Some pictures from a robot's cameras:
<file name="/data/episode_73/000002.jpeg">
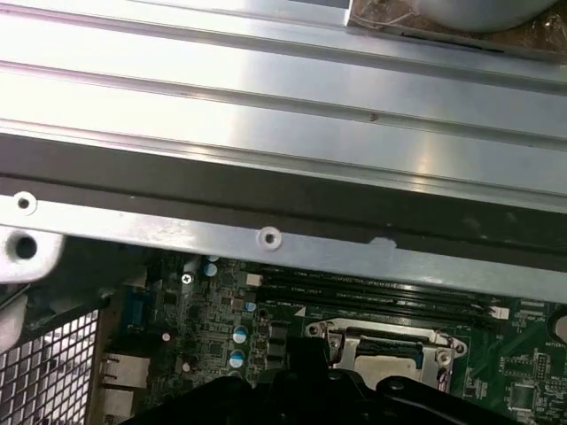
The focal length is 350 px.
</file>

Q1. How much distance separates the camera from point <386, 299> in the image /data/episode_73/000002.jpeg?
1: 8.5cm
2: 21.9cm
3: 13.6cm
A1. 2

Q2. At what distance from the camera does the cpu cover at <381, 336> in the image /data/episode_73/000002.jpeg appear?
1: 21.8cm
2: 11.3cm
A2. 1

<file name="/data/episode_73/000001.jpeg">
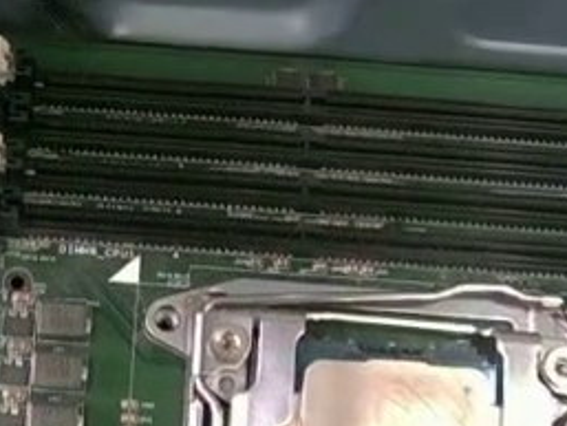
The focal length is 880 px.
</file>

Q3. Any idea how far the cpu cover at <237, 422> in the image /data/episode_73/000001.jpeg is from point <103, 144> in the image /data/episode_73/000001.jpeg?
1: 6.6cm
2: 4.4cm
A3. 1

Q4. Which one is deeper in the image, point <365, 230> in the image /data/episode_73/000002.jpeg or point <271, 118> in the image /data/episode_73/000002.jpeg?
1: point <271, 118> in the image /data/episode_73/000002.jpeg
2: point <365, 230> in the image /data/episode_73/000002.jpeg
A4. 1

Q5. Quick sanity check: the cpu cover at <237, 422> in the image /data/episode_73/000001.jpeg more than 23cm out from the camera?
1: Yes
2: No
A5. 2

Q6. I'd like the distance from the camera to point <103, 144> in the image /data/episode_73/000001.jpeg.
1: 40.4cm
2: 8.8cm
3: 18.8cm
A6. 3

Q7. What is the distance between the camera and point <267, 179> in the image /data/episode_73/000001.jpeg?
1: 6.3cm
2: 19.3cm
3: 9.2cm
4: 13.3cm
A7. 2

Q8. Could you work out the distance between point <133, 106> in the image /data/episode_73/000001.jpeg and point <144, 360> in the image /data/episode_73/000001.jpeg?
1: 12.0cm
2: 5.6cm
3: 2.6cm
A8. 2

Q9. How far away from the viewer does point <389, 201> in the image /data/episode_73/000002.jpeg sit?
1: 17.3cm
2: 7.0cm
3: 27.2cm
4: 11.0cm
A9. 2

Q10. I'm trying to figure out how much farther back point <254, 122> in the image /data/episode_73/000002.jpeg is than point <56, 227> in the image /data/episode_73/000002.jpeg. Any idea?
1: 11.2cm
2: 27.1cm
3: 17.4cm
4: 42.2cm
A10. 3

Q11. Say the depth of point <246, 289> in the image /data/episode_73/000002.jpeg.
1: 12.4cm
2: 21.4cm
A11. 2

